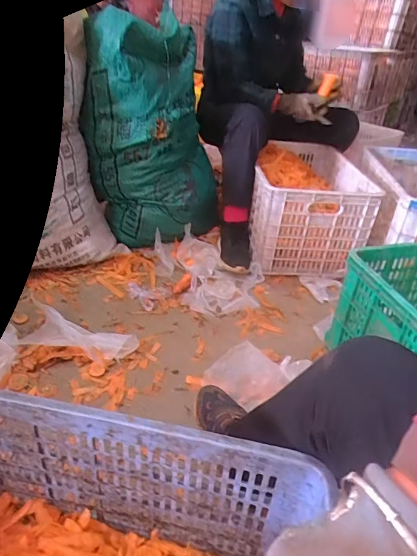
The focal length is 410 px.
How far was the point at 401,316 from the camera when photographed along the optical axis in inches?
30.00

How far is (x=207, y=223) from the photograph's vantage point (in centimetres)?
140.3

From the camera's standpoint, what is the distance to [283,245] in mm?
1220

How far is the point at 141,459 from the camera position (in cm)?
52.6

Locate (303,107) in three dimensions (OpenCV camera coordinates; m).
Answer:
(0.322, -0.575, 1.399)

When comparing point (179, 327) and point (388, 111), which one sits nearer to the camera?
point (179, 327)

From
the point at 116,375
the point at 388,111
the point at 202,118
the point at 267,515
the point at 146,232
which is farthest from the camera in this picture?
the point at 388,111

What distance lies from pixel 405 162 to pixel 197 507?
4.709 ft

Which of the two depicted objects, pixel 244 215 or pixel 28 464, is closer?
pixel 28 464

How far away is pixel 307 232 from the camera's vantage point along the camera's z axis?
1.204 meters

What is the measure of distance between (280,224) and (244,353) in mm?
442

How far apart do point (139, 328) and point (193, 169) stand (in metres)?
0.553

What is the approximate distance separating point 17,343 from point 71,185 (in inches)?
18.77

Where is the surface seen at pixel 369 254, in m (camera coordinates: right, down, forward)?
(0.364, -0.053, 0.938)

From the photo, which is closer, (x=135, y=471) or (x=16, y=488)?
(x=135, y=471)

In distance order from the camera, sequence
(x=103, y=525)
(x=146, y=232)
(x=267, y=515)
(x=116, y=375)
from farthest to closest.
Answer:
1. (x=146, y=232)
2. (x=116, y=375)
3. (x=103, y=525)
4. (x=267, y=515)

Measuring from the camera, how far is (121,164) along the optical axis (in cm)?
119.7

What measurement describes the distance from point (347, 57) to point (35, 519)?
228.9cm

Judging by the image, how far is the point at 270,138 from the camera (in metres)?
1.541

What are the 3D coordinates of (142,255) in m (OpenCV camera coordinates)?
(-0.209, -0.070, 1.306)

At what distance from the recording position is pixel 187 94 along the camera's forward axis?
46.30 inches

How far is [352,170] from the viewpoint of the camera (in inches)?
53.31

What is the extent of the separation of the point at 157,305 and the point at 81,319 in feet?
0.645
